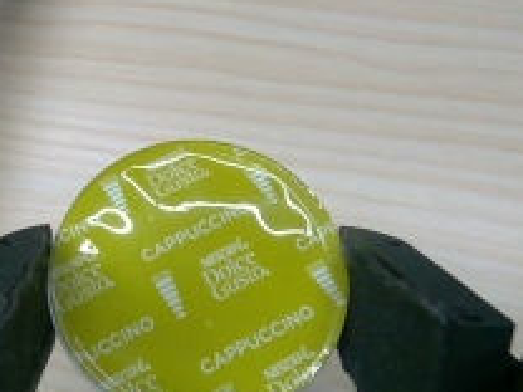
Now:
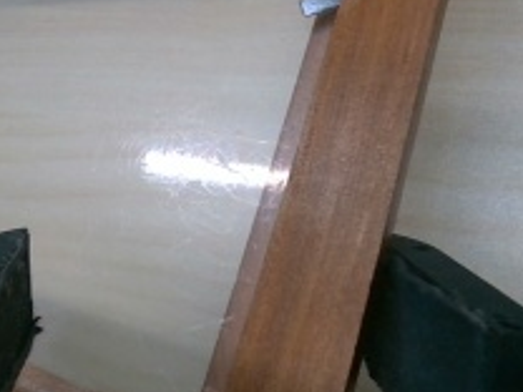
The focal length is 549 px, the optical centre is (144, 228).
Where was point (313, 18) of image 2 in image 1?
out of view
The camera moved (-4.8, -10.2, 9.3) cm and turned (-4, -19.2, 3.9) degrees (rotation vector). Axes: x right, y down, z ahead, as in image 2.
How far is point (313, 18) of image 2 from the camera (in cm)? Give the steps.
Same point in image 1: out of view, so can't triangulate
Depth by eye ≈ 16.7 cm
